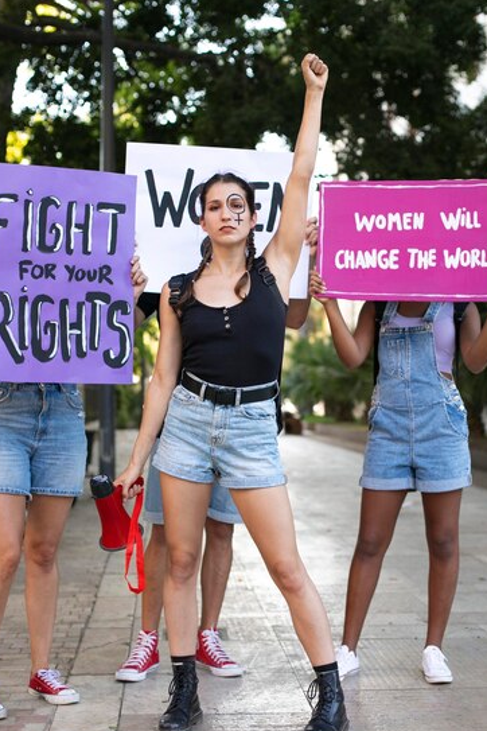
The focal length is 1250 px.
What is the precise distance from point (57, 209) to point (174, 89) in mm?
12361

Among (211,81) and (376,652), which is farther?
(211,81)

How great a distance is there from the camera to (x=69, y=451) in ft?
16.4

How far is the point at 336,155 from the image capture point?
616 inches

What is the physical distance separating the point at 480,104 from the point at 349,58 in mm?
2020

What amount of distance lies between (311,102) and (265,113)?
33.8 ft

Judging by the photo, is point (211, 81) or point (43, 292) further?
point (211, 81)

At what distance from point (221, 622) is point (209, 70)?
35.5 ft

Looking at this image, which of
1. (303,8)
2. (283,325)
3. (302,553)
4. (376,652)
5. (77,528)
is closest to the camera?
(283,325)

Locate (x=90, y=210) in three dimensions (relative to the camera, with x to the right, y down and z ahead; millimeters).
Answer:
(-637, -645, 5189)

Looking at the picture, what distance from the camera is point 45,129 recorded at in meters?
17.0

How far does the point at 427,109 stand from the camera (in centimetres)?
1554

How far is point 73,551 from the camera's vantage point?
387 inches

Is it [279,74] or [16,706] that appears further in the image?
[279,74]

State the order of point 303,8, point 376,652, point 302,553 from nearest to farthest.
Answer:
point 376,652 → point 302,553 → point 303,8

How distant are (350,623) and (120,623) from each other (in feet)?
5.51

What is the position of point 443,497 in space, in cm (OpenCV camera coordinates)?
(85, 56, 531)

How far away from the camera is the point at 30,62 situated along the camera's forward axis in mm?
16595

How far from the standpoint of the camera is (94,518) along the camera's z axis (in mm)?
12221

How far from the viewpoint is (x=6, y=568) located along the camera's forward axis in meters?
4.82

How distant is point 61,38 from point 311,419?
2435 centimetres

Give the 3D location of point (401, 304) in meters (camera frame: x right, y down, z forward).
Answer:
(0.69, -0.26, 5.44)

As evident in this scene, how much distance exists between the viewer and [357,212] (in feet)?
18.1
